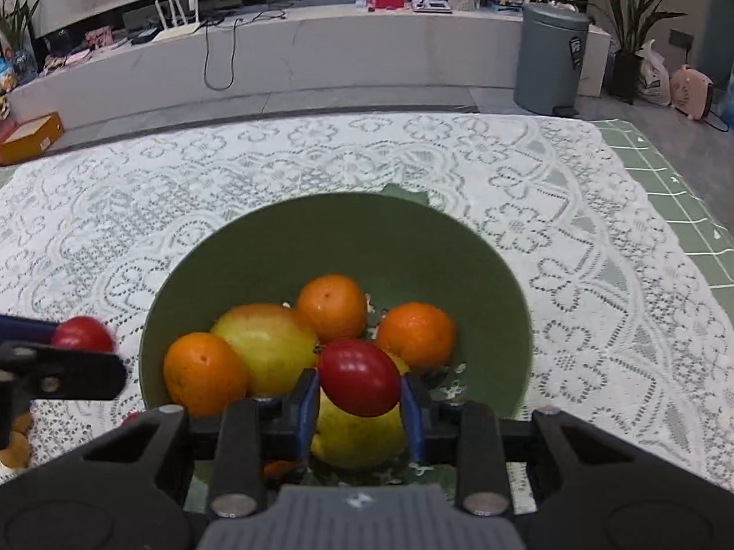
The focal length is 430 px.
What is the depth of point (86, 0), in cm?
141.7
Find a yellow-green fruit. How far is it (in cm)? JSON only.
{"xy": [346, 440], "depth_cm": 19.5}
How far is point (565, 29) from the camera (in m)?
1.167
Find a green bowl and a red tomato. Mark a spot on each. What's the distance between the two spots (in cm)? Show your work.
Green bowl: at (401, 249), depth ≈ 28.1 cm
Red tomato: at (359, 376), depth ≈ 14.0 cm
Offset in the image plane ≈ 5.8 cm
Depth offset = 28.1 - 14.0 = 14.1 cm
Total distance = √(offset in the image plane² + depth offset²) = √(5.8² + 14.1²) = 15.2 cm
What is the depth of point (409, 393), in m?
0.122
